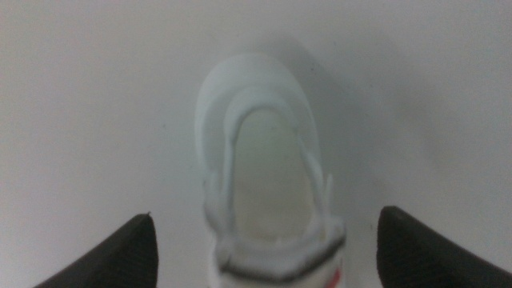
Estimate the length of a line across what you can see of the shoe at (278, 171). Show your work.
Physical size ≈ 5.5 cm
Edges: (204, 179), (321, 167)
Apparent size = sqrt((321 - 204)^2 + (179 - 167)^2) = 118 px
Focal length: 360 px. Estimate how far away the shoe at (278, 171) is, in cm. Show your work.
Distance = focal length * physical size / apparent size = 360 * 5.5 / 118 = 16.8 cm
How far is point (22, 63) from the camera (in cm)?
15.2
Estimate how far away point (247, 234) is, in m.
0.17
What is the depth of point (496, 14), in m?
0.17
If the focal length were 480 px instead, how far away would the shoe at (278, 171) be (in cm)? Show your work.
Distance = focal length * physical size / apparent size = 480 * 5.5 / 118 = 22.4 cm
